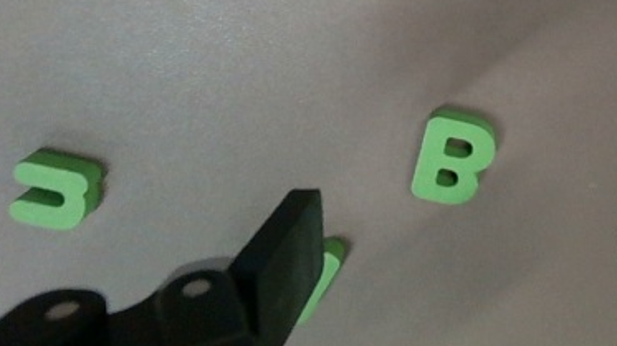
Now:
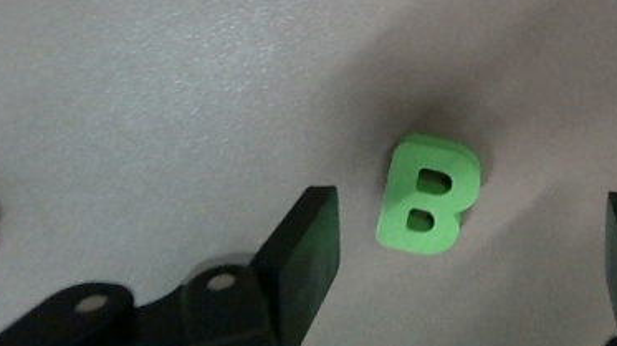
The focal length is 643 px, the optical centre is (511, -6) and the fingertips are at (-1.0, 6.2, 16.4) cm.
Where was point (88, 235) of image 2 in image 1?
[178, 186]
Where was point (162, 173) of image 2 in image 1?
[238, 137]
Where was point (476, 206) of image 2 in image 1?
[492, 166]
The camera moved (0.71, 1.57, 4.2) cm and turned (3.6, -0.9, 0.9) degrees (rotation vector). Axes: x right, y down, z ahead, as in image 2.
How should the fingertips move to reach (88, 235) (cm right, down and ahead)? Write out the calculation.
Match in image 1: (178, 186)
Lens distortion: small
Without the rotation = (178, 186) rotated by (-3.6, 0.9, -0.9) degrees = (187, 234)
Shift in x = 187 − 88 = 99 px
Pixels from centre = 187 − 511 = -324 px
Depth = (focal length × move right − pixels from centre × move ahead) / shift = (643 × 0.71 − (-324) × 4.2) / 99 = (456.53 − (-1360.8)) / 99 = 1817.33 / 99 = 18.4 cm
Right of the camera ≈ -12.3 cm
Down from the camera ≈ 7.0 cm
Offset = (right, down, depth) − fingertips = (-12.3, 7.0, 18.4) − (-1.0, 6.2, 16.4) = (-11.3, 0.8, 2.0) cm
Between the fingers? no
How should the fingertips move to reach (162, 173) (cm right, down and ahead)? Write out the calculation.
Match in image 1: (238, 137)
Lens distortion: small
Without the rotation = (238, 137) rotated by (-3.6, 0.9, -0.9) degrees = (248, 183)
Shift in x = 248 − 162 = 86 px
Pixels from centre = 248 − 511 = -263 px
Depth = (focal length × move right − pixels from centre × move ahead) / shift = (643 × 0.71 − (-263) × 4.2) / 86 = (456.53 − (-1104.6)) / 86 = 1561.13 / 86 = 18.2 cm
Right of the camera = (x − centre x) × depth / focal length = (162 − 511) × 18.2 / 643 = -9.9 cm
Down from the camera = (y − centre y) × depth / focal length = (173 − (-6)) × 18.2 / 643 = 5.1 cm
Offset = (right, down, depth) − fingertips = (-9.9, 5.1, 18.2) − (-1.0, 6.2, 16.4) = (-8.9, -1.1, 1.8) cm
Between the fingers? no
